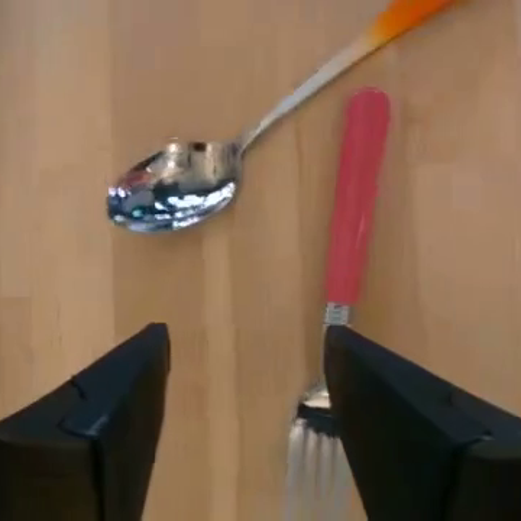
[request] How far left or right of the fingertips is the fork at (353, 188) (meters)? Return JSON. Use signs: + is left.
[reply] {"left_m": -0.052}
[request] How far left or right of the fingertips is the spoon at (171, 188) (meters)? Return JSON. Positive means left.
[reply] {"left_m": 0.026}
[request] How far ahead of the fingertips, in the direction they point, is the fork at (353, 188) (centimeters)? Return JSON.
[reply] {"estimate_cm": 10.1}
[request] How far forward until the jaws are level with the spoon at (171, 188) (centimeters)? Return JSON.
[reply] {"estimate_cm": 11.6}
